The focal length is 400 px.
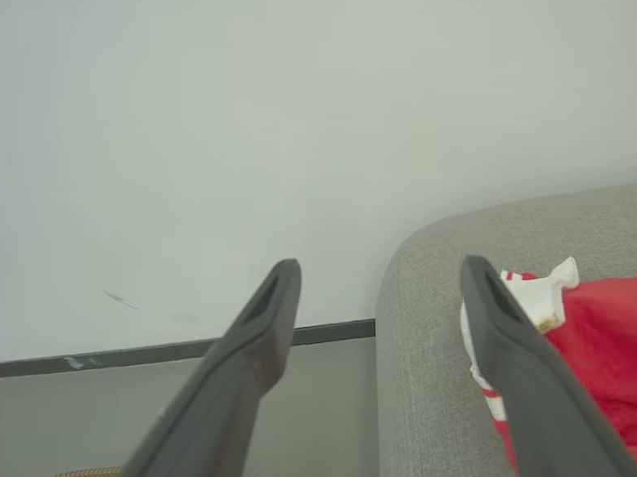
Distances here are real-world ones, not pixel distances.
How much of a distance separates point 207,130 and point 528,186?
0.410 metres

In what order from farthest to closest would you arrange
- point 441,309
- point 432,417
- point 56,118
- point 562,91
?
point 56,118
point 562,91
point 441,309
point 432,417

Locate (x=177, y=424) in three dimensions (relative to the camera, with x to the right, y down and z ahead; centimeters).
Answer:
(-2.3, 3.0, 6.6)

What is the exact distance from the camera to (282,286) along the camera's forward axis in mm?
97

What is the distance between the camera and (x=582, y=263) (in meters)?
0.290

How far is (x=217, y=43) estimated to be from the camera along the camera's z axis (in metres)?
0.443

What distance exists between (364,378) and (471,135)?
0.425 meters

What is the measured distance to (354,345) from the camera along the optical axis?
73.1 cm

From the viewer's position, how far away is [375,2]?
39.9 cm

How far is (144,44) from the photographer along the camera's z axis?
1.485ft

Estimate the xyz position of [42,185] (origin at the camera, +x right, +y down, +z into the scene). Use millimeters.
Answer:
(-373, -71, 583)

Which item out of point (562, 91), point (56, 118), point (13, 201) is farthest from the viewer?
point (13, 201)

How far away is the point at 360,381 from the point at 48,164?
1.808 ft

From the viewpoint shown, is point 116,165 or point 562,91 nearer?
point 562,91

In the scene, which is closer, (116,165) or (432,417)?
(432,417)

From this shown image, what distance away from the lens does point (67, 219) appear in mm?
617

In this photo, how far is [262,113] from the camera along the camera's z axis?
487 mm

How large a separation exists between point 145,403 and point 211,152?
49.8cm

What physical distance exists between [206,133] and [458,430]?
42.8 centimetres

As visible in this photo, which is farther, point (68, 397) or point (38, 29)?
point (68, 397)

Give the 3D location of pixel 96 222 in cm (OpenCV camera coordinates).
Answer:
(-31.8, -2.3, 61.6)

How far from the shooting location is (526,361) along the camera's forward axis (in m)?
0.071

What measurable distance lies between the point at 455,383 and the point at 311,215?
0.352m
